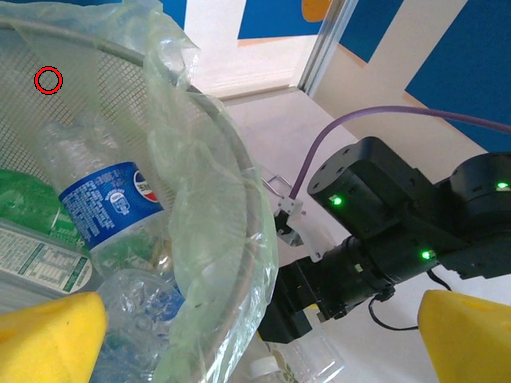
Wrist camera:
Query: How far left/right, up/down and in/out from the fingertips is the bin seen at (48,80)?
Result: Left by 15.0 cm / up by 4.8 cm / forward by 16.2 cm
